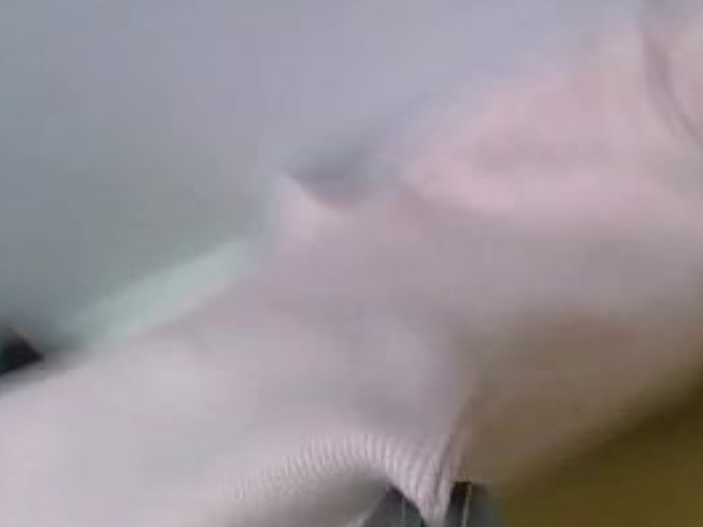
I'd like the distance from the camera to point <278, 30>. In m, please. About 0.472 metres.
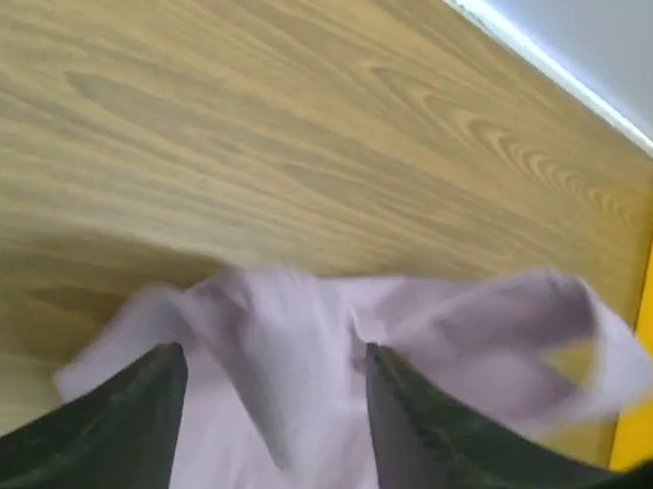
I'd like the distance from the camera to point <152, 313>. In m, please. About 0.269 metres.
